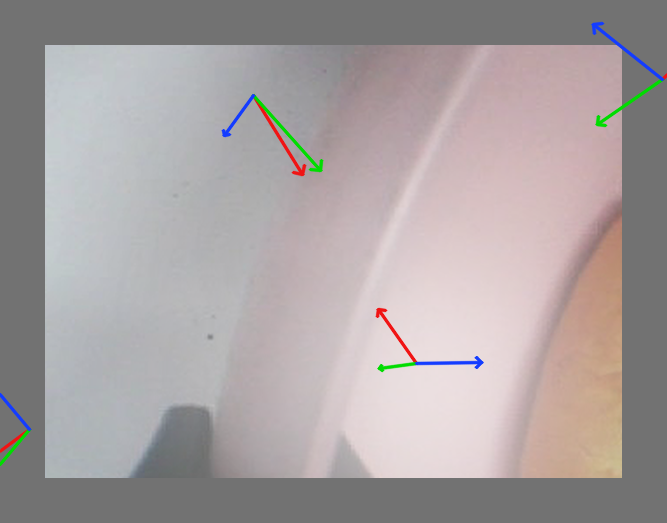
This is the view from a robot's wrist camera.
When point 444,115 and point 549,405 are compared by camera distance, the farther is point 549,405.
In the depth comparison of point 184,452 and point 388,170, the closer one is point 388,170.
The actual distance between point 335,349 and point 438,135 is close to 2.1 cm.
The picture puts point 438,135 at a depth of 7.5 cm.
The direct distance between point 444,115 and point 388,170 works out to 0.7 cm.
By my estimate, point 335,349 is 7.8 cm from the camera.
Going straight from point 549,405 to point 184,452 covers 7.8 cm.
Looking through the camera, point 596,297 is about 15.4 cm away.
